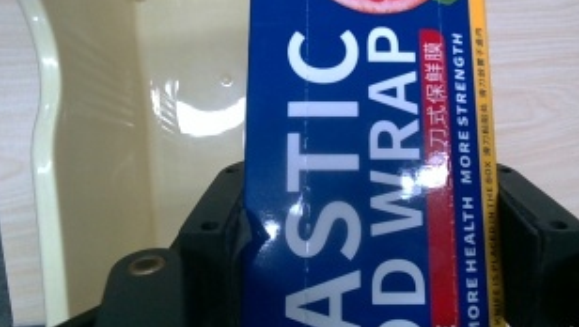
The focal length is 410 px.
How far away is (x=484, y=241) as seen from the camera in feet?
0.267

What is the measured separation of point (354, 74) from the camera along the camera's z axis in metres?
0.088

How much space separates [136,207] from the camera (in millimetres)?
303

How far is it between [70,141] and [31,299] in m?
0.205

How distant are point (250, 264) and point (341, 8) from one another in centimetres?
5.9

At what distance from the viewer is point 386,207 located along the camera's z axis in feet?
0.272

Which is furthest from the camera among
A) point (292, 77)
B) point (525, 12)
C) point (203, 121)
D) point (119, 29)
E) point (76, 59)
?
point (525, 12)

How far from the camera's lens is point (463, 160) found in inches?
3.32

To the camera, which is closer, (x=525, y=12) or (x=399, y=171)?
(x=399, y=171)

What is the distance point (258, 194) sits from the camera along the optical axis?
85mm

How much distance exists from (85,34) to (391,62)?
222 millimetres

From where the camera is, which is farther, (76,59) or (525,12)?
(525,12)

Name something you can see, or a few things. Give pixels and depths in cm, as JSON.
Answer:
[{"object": "bin", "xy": [179, 126], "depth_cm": 35.1}]

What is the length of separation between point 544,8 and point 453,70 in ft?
1.315

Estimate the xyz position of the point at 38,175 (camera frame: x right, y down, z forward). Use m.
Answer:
(-0.113, 0.006, 0.194)

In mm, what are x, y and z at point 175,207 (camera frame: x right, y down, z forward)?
(-94, 37, 348)

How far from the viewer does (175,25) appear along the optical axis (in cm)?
35.3

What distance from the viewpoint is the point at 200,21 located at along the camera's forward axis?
13.97 inches
